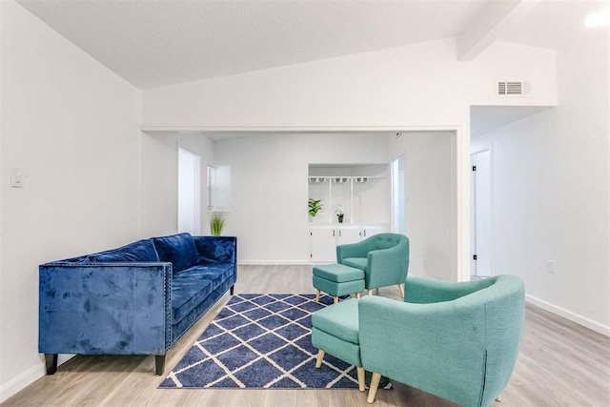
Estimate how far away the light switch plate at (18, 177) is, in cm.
184.8
